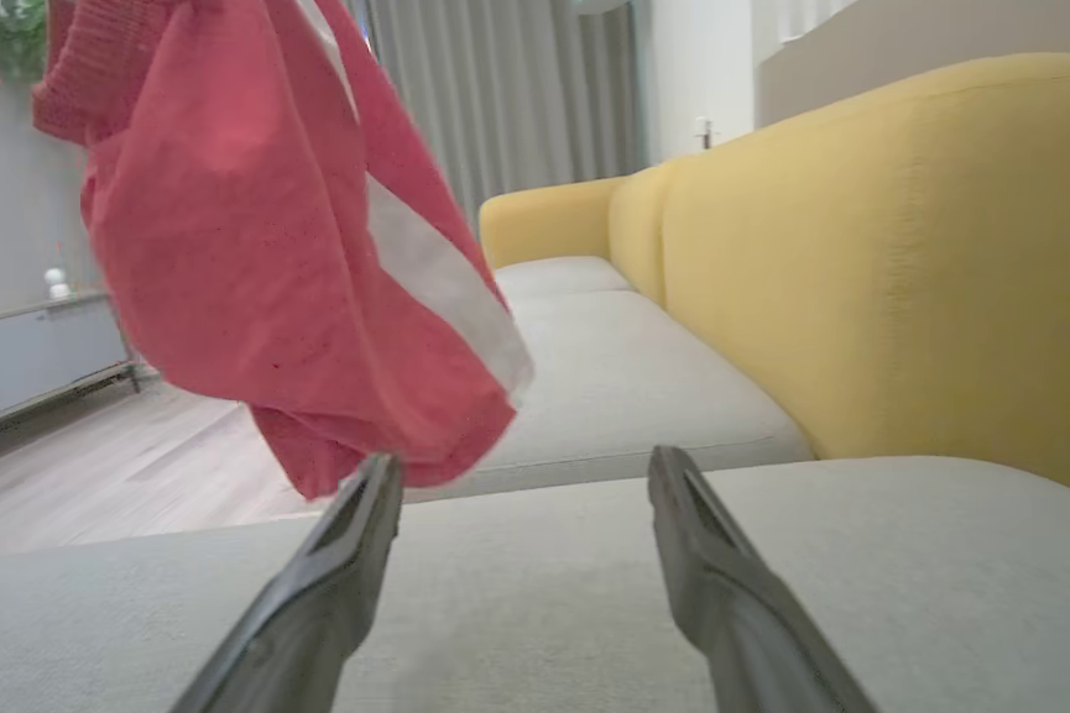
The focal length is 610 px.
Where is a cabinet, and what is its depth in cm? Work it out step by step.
Location: (22, 354)
Edge pixels: (17, 315), (45, 394)
Size in the image = √((45 - 17)² + (394 - 315)²) = 84 px
Physical size ≈ 31.4 cm
Depth = focal length × physical size / size in the image = 610 × 31.4 / 84 = 228.0 cm
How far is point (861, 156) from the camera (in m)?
0.587
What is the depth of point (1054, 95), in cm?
49.9
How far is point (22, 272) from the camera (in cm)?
271.5
